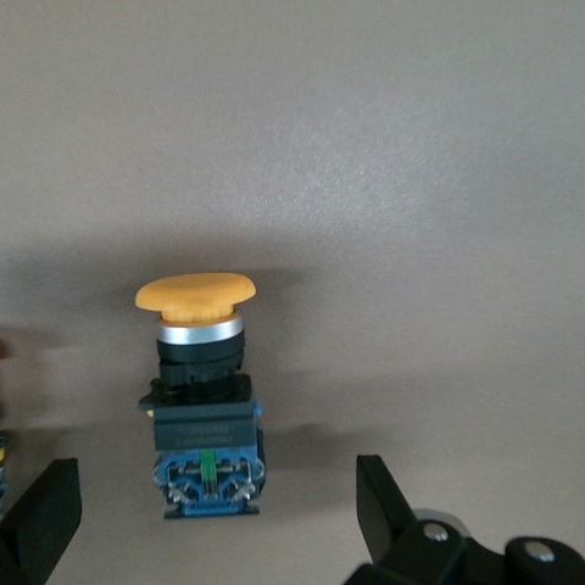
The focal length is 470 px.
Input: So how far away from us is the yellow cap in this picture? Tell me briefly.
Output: 150 mm.
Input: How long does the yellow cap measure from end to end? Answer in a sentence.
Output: It comes to about 37 mm.
